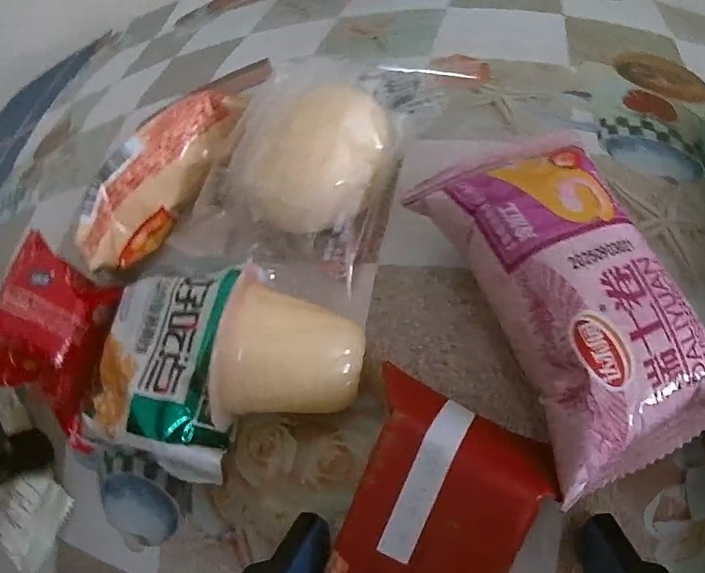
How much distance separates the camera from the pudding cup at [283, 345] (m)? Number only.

0.113

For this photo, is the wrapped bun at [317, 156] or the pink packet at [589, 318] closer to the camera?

pink packet

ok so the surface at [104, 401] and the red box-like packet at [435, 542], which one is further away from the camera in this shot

surface at [104, 401]

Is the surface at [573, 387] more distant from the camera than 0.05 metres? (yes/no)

yes

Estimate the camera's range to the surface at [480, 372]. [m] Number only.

0.127

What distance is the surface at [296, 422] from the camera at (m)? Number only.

0.136

